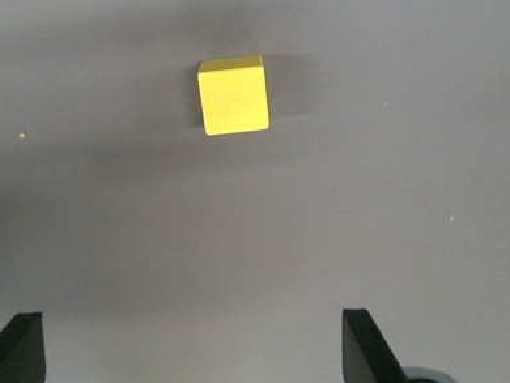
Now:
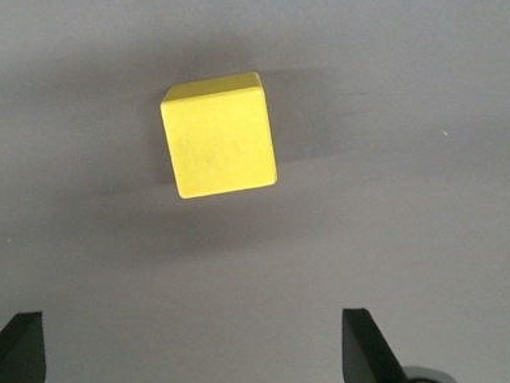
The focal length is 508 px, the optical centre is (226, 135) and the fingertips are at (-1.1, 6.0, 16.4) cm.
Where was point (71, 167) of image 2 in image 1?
[131, 111]
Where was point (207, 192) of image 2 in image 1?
[224, 132]
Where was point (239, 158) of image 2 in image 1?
[246, 111]
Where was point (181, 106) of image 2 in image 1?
[210, 76]
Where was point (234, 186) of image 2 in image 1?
[241, 128]
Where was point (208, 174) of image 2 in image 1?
[225, 120]
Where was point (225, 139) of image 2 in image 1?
[237, 99]
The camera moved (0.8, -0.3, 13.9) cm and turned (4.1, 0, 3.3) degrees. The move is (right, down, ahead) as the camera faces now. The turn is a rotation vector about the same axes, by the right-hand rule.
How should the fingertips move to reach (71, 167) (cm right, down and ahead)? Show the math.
Match in image 1: (131, 111)
Lens distortion: small
With the camera's turn undone = (131, 111) rotated by (-4.1, 0, -3.3) degrees = (131, 153)
Shift in x = 131 - 71 = 60 px
Pixels from centre = 131 - 226 = -95 px
Depth = (focal length * move right - pixels from centre * move ahead) / shift = (508 * 0.8 - (-95) * 13.9) / 60 = (406.4 - (-1320.5)) / 60 = 1726.9 / 60 = 28.8 cm
Right of the camera = (x - centre x) * depth / focal length = (71 - 226) * 28.8 / 508 = -8.8 cm
Down from the camera = (y - centre y) * depth / focal length = (167 - 135) * 28.8 / 508 = 1.8 cm
Offset = (right, down, depth) - fingertips = (-8.8, 1.8, 28.8) - (-1.1, 6.0, 16.4) = (-7.7, -4.2, 12.4) cm
Would closing now pinch that exact spot? no
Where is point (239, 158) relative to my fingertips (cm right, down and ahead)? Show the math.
Match in image 1: (246, 111)
Lens distortion: small
With the camera's turn undone = (246, 111) rotated by (-4.1, 0, -3.3) degrees = (246, 146)
Shift in y = 146 - 158 = -12 px
Pixels from centre = 146 - 135 = 11 px
Depth = (focal length * move down - pixels from centre * move ahead) / shift = (508 * (-0.3) - 11 * 13.9) / (-12) = (-152.4 - 152.9) / (-12) = -305.3 / (-12) = 25.4 cm
Right of the camera = (x - centre x) * depth / focal length = (239 - 226) * 25.4 / 508 = 0.7 cm
Down from the camera = (y - centre y) * depth / focal length = (158 - 135) * 25.4 / 508 = 1.1 cm
Offset = (right, down, depth) - fingertips = (0.7, 1.1, 25.4) - (-1.1, 6.0, 16.4) = (1.8, -4.9, 9.0) cm
Would closing now pinch that exact spot? no
